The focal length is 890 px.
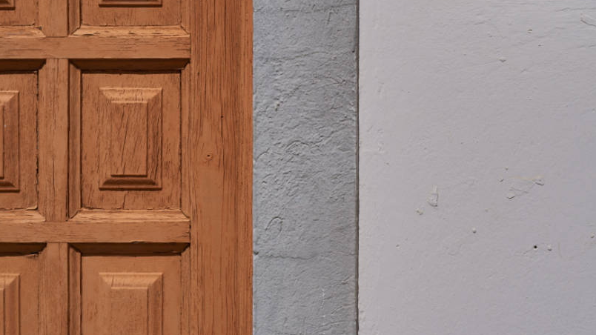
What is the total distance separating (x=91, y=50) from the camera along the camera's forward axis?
7.10ft

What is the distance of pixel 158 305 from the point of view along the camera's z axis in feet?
7.25

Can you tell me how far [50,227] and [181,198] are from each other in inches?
12.6

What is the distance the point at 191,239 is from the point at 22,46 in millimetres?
618

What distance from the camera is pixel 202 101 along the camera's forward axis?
215 cm

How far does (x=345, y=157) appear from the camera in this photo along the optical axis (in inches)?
74.0

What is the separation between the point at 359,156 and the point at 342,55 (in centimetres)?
22

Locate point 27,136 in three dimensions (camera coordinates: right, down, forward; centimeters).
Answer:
(-65, -8, 221)

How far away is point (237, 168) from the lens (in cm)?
215

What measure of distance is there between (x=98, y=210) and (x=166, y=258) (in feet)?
0.65

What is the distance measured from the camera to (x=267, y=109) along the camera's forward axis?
190cm

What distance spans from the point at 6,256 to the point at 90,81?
47 centimetres

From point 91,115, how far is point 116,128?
0.22 ft

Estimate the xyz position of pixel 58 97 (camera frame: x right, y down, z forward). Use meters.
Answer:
(-0.57, -0.17, 2.18)

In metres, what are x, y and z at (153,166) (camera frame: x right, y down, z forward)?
(-0.35, -0.01, 2.19)

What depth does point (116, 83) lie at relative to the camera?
7.17 feet

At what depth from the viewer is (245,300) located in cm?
216

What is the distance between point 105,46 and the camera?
216 cm
